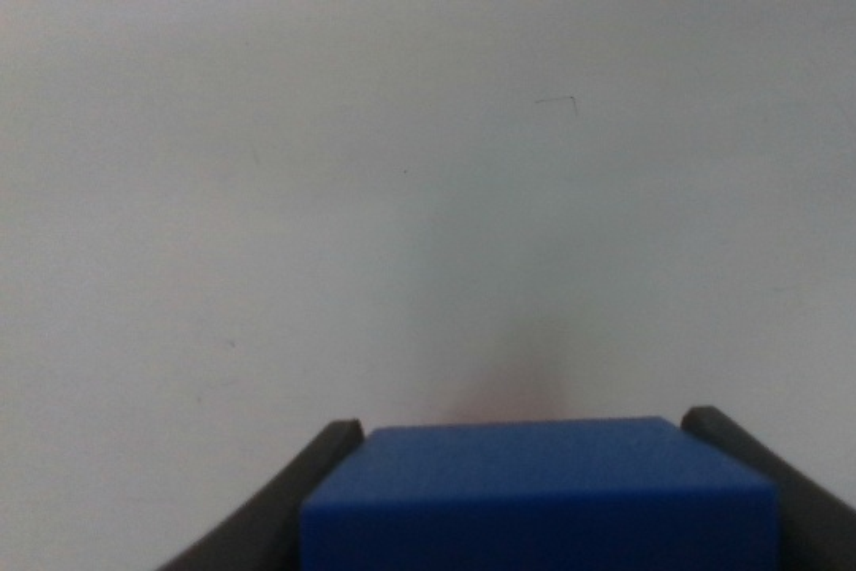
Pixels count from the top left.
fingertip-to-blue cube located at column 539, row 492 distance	2.7 centimeters
